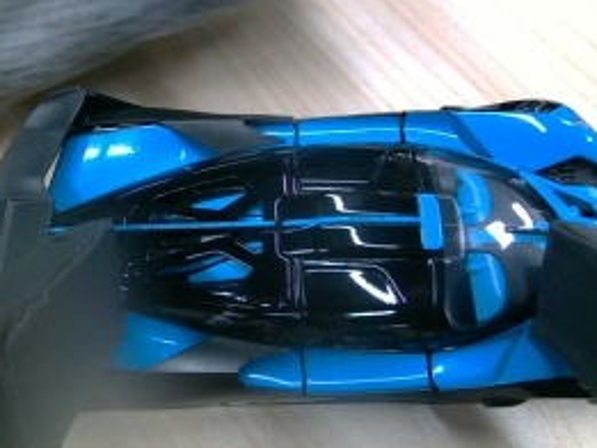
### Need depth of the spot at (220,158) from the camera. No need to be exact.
11 centimetres.

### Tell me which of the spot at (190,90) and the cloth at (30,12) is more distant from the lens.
The spot at (190,90).

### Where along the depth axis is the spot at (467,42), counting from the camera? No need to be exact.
15 centimetres.

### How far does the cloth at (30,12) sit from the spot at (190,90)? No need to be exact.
5 centimetres.

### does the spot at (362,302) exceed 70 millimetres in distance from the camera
Yes.

